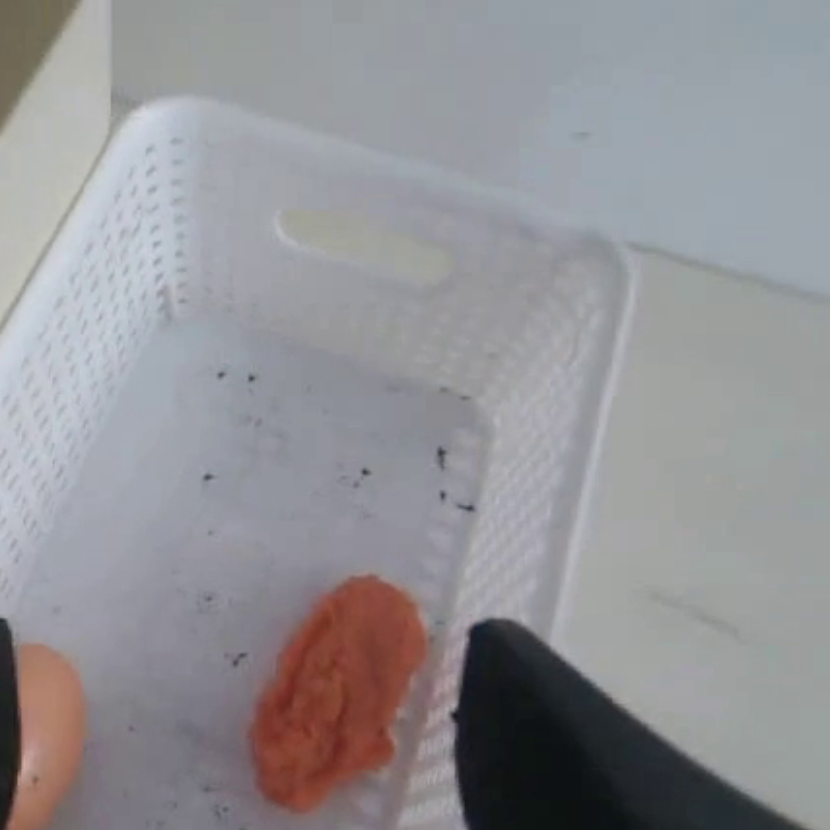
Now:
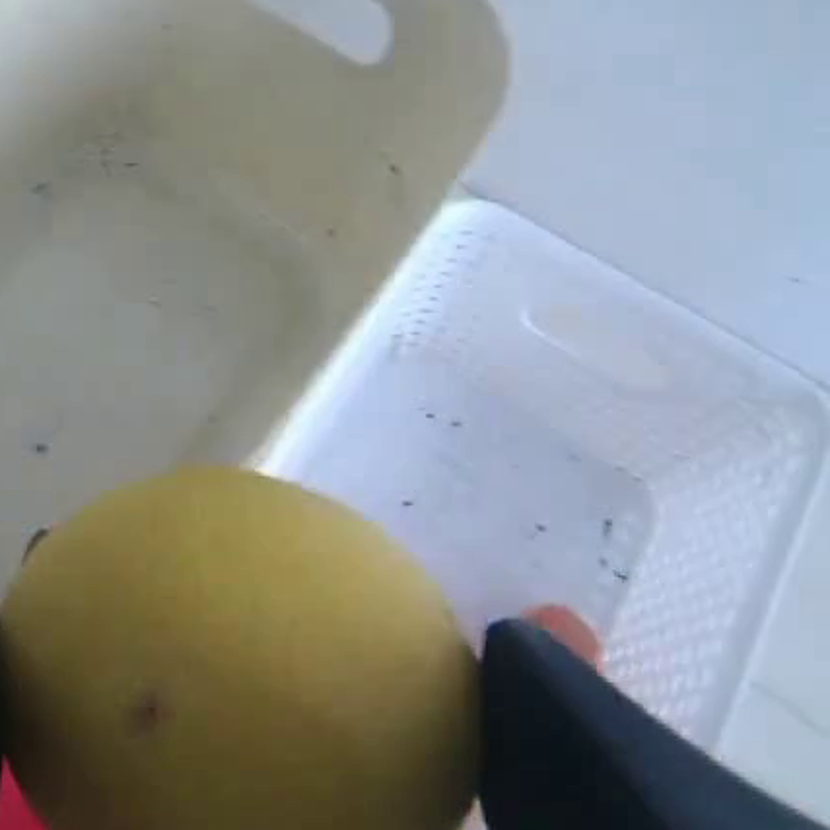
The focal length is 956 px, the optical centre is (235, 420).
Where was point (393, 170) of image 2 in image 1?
hidden
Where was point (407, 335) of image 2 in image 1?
[173, 289]
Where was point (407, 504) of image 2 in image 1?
[208, 478]
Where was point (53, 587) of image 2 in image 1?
moved
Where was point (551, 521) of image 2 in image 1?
[375, 463]
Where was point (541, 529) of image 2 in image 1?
[366, 474]
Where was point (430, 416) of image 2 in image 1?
[221, 376]
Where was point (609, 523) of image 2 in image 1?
[442, 452]
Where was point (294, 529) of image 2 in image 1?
moved
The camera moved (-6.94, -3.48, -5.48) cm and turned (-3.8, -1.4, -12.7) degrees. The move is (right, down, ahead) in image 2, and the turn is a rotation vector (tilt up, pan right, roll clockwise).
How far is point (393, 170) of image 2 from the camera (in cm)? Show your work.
Same point in image 1: hidden, so can't triangulate
Depth by eye ≈ 34.7 cm
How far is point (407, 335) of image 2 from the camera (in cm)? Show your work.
Same point in image 1: (173, 289)
Lens distortion: small
Corrected for the turn = (173, 289) rotated by (3.8, 1.4, 12.7) degrees = (233, 216)
Parallax in x = 233 − 407 = -174 px
Pixels from centre = 233 − 235 = -2 px
Depth = (focal length × move right − pixels from centre × move ahead) / parallax = (956 × (-6.94) − (-2) × (-5.48)) / (-174) = (-6634.64 − 10.96) / (-174) = -6645.6 / (-174) = 38.2 cm
